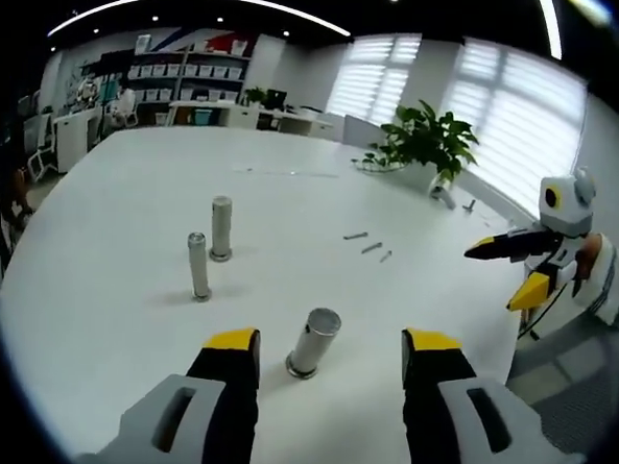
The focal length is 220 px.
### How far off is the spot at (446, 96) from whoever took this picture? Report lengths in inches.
Maybe 74.1 inches.

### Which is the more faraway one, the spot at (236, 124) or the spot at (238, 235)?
It would be the spot at (236, 124).

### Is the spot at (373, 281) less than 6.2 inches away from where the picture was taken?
no

